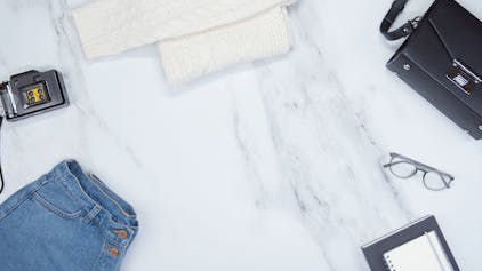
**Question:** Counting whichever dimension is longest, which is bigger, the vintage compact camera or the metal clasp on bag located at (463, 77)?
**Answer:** vintage compact camera

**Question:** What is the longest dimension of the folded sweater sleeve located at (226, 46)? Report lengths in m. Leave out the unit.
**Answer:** 0.27

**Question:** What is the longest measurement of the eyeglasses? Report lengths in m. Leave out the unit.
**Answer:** 0.13

